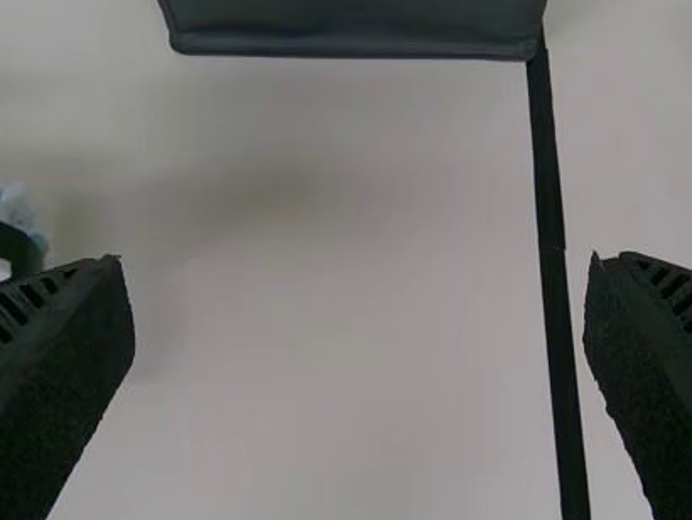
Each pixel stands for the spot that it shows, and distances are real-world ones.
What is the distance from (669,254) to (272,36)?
0.346 meters

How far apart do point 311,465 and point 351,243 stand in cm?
15.0

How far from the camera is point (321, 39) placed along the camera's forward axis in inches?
20.71

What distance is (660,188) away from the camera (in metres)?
0.470

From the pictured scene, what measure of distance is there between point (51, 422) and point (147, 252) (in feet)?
1.316

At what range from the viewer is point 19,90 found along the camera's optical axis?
0.543m

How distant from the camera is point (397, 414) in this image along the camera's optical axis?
42.4 centimetres

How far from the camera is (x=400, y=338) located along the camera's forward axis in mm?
443

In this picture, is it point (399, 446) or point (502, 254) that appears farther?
point (502, 254)

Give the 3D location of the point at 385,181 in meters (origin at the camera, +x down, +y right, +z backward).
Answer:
(-0.058, 0.030, -0.488)

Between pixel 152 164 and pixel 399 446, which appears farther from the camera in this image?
pixel 152 164

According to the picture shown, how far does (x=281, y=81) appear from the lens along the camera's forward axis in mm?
529

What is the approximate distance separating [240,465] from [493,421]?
160mm

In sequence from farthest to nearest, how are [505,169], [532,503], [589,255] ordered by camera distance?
[505,169] → [589,255] → [532,503]

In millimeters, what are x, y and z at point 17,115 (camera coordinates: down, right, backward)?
(-113, -254, -533)

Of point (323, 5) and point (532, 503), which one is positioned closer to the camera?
point (532, 503)

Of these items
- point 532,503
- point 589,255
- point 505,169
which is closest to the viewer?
point 532,503

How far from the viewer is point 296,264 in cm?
46.8

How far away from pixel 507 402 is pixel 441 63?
0.272 m

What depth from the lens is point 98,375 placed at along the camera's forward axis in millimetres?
107

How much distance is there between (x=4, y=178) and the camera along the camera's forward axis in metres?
0.512

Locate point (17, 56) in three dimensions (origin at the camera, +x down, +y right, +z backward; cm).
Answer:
(-16.6, -26.6, -55.5)

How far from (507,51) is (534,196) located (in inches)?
5.00
